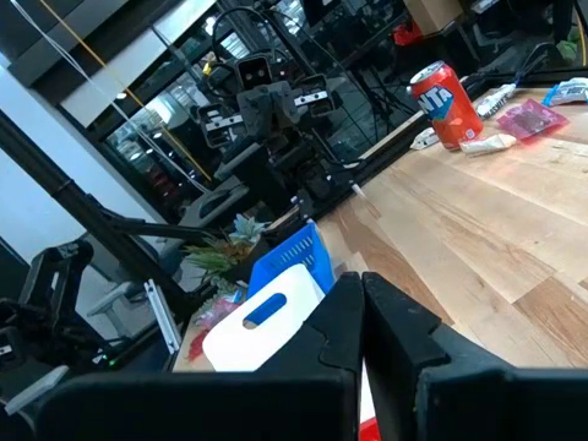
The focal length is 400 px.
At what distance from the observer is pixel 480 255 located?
369mm

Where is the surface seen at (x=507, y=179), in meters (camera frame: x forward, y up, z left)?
(0.438, 0.047, -0.247)

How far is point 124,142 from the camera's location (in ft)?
11.997

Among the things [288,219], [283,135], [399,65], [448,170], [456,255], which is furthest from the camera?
[399,65]

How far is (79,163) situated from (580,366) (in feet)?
12.237

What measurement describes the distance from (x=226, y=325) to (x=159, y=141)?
11.657ft

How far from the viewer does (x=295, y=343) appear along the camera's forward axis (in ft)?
0.220

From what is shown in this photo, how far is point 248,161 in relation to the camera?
121.5cm

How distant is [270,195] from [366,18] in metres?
2.680

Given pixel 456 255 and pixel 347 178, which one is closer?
pixel 456 255

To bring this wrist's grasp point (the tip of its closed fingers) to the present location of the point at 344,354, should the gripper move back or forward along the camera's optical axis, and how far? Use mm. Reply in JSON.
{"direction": "back", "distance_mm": 46}

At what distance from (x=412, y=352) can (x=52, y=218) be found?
2.997 meters

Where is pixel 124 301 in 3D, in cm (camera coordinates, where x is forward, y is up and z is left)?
(223.5, -44.4, 91.7)

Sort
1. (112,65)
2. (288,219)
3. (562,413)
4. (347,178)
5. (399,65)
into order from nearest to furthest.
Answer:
(562,413), (347,178), (288,219), (399,65), (112,65)

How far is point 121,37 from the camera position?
3.517 meters

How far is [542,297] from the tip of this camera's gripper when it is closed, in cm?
24.7

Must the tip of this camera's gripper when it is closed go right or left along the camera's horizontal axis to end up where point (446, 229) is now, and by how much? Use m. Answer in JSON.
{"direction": "right", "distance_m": 0.155}

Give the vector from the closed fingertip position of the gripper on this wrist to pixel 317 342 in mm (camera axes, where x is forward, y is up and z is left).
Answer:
(-42, -2, 16)

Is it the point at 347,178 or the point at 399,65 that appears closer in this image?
the point at 347,178

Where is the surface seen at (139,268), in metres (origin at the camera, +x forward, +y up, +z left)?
(0.777, -0.092, 0.291)

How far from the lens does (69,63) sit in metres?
3.455

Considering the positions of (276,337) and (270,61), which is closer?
(276,337)

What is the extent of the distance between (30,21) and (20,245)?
193.5 centimetres

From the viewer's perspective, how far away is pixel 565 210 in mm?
337

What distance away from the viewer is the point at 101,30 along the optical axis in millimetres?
3480

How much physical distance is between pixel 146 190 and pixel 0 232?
137.9 cm

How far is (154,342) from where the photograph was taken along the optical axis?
2.745ft
